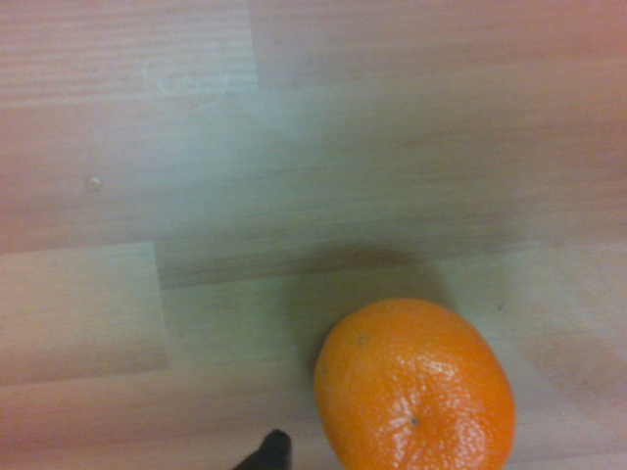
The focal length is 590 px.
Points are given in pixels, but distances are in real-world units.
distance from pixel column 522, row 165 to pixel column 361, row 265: 0.054 m.
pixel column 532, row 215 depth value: 0.173 m.
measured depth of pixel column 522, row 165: 0.171 m.
